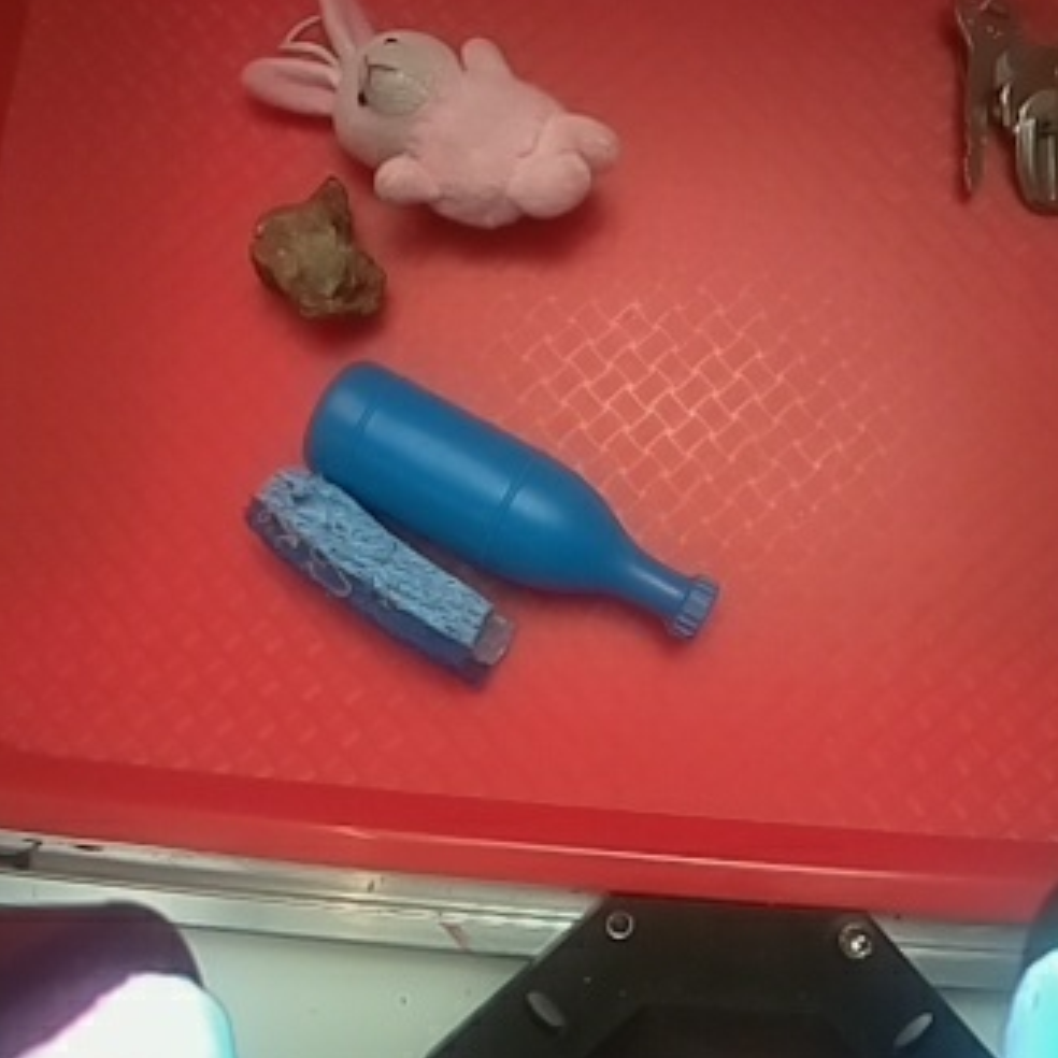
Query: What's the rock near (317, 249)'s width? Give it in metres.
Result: Just about 0.028 metres.
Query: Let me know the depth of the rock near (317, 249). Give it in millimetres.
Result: Around 273 millimetres.
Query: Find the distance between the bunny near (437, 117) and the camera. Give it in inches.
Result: Close to 10.7 inches.
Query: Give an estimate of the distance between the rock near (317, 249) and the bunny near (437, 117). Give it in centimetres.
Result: Close to 4.6 centimetres.
